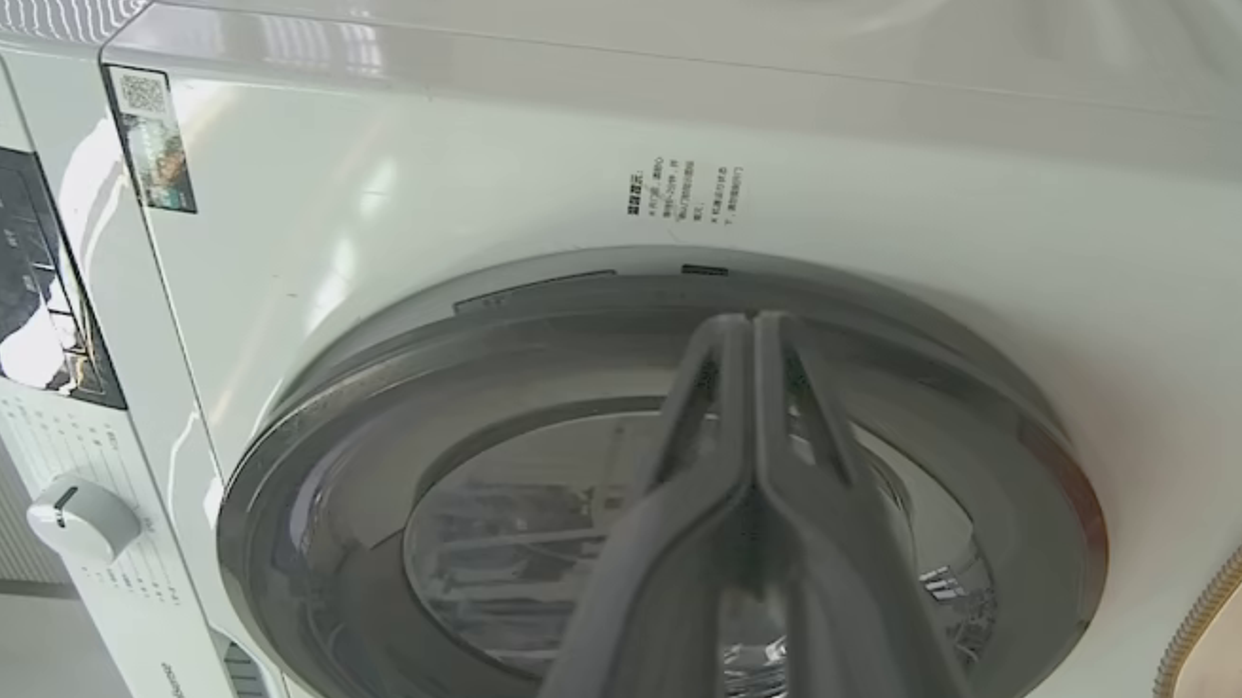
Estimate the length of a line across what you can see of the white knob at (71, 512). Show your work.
Actual size ≈ 5.4 cm
Opposite edges: (42, 491), (120, 549)
Size in the image = √((120 − 42)² + (549 − 491)²) = 97 px
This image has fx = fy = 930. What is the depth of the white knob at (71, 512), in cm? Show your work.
Distance from the camera = focal length × actual size ÷ size in the image = 930 × 5.4 ÷ 97 = 51.8 cm
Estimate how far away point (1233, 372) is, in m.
0.460
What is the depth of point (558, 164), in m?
0.386
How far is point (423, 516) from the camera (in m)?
0.523
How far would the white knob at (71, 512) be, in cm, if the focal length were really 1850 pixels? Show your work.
Distance from the camera = focal length × actual size ÷ size in the image = 1850 × 5.4 ÷ 97 = 103.0 cm
